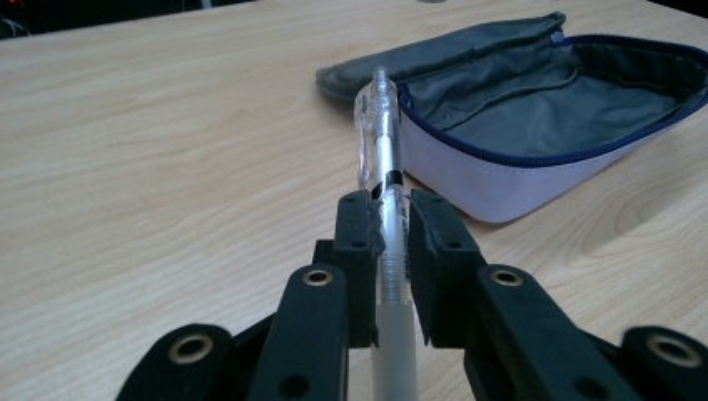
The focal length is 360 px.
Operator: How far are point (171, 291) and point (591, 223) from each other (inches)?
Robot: 9.3
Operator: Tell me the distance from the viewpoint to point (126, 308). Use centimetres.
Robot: 17.0
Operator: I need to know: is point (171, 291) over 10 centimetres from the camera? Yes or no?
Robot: Yes.
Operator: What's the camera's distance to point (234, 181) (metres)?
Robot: 0.232
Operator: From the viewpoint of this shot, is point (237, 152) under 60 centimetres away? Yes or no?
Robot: Yes.
